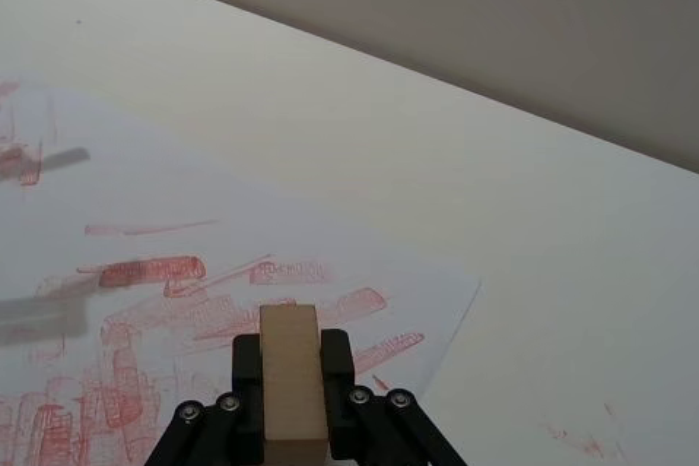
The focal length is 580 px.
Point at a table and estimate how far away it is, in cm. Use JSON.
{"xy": [569, 221], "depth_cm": 25.6}
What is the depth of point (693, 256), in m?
0.24
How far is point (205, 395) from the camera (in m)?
0.19
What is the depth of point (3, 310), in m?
0.21
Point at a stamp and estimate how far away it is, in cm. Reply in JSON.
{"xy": [291, 384], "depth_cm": 15.8}
